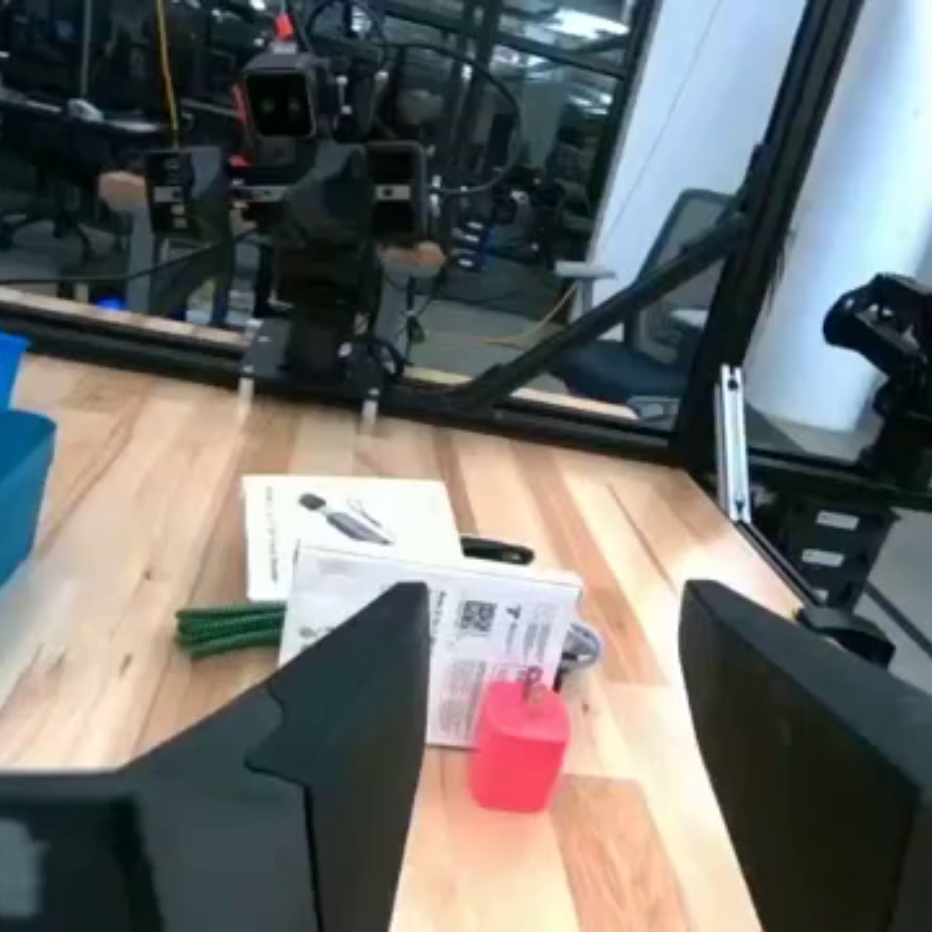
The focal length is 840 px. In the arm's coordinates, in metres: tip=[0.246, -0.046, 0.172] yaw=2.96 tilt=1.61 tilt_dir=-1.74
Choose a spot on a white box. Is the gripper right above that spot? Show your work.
White box: pixel (500, 607)
Where the gripper would land: below the picture
Gap right in the picture ≈ 0.017 m
Gap up in the picture ≈ 0.200 m
Picture right, in the arm's axes = (cos(yaw), sin(yaw)) = (cos(2.96), sin(2.96)) = (-0.984, 0.181)
Picture up, in the arm's axes = (-sin(yaw), cos(yaw)) = (-0.181, -0.984)
Move = gap right * picture right + gap up * picture up = 0.017 * (-0.984, 0.181) + 0.200 * (-0.181, -0.984) = (-0.053, -0.194) m
New position = tip + move = (0.246, -0.046) + (-0.053, -0.194) = (0.193, -0.240) m
Length of the move = sqrt((-0.053)^2 + (-0.194)^2) = 0.201 m
Lined up (within 0.02 m)? 0.201 >= 0.02, so no
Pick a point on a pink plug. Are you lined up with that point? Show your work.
Pink plug: pixel (519, 754)
Where the gripper would land: below the picture
Gap right in the picture ≈ 0.035 m
Gap up in the picture ≈ 0.173 m
Picture right, in the arm's axes = (cos(yaw), sin(yaw)) = (cos(2.96), sin(2.96)) = (-0.984, 0.181)
Picture up, in the arm's axes = (-sin(yaw), cos(yaw)) = (-0.181, -0.984)
Move = gap right * picture right + gap up * picture up = 0.035 * (-0.984, 0.181) + 0.173 * (-0.181, -0.984) = (-0.066, -0.164) m
New position = tip + move = (0.246, -0.046) + (-0.066, -0.164) = (0.180, -0.210) m
Length of the move = sqrt((-0.066)^2 + (-0.164)^2) = 0.177 m
Lined up (within 0.02 m)? 0.177 >= 0.02, so no
